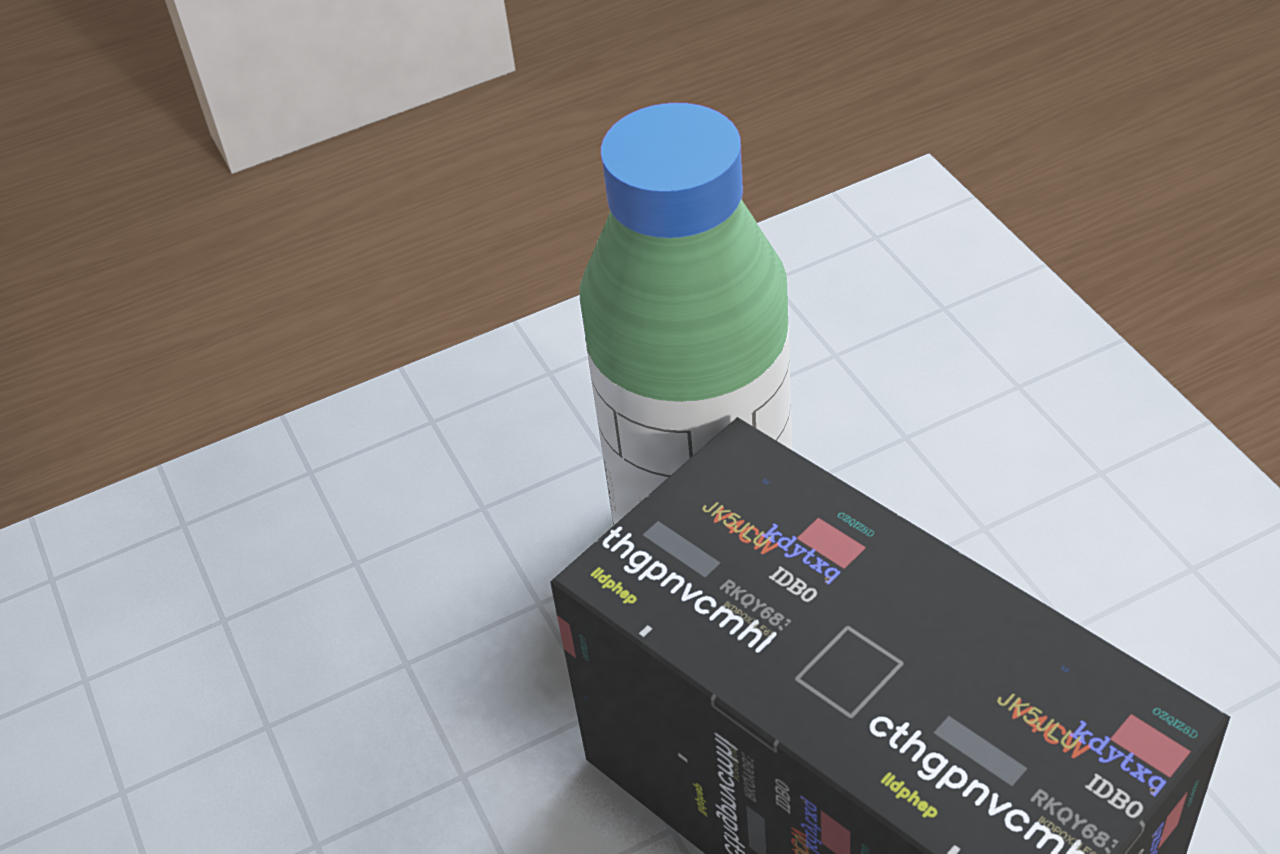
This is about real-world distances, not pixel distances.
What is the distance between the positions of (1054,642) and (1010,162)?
1.302 metres

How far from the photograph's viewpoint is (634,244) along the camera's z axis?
36.8cm

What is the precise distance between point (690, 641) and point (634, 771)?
62 mm

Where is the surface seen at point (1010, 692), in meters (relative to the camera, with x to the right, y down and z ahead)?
(0.073, 0.053, 0.333)

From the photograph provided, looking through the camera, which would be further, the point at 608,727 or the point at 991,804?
the point at 608,727

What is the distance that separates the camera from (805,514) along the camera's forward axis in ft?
1.208

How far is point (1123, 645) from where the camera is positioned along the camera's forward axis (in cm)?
42.7

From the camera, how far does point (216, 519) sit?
48.1 centimetres

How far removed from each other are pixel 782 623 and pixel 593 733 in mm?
73

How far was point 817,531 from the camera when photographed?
1.197 feet

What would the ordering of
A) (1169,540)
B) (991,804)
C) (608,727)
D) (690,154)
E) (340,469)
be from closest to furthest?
1. (991,804)
2. (690,154)
3. (608,727)
4. (1169,540)
5. (340,469)

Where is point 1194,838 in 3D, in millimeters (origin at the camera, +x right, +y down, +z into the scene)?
(128, 95, 390)

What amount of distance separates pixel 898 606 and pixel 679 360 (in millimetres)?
74

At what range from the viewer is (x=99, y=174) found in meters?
1.685

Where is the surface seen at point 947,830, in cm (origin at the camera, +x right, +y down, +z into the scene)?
(5.7, 7.5, 31.5)

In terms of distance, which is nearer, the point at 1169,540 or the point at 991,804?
the point at 991,804

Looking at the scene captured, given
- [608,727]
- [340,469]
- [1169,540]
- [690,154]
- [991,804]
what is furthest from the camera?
[340,469]

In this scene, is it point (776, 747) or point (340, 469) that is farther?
point (340, 469)

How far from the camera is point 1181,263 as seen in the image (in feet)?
4.826

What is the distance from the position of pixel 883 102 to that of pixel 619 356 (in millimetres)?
1334

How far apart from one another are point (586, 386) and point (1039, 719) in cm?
21.1

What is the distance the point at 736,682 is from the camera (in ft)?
1.117

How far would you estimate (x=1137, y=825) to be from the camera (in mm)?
312
